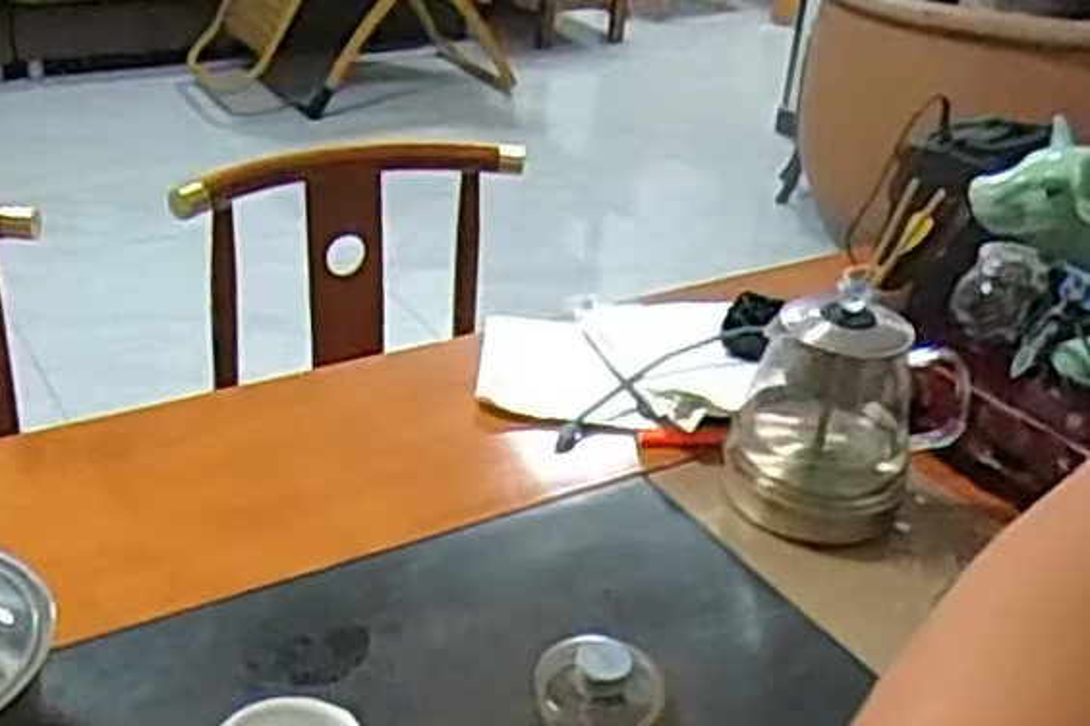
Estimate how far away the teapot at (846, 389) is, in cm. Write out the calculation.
Edges: (907, 320), (751, 523)
Real size ≈ 18.8 cm
Apparent size = sqrt((907 - 751)^2 + (523 - 320)^2) = 256 px
Focal length ≈ 1270 px
Depth = focal length * real size / apparent size = 1270 * 18.8 / 256 = 93.3 cm
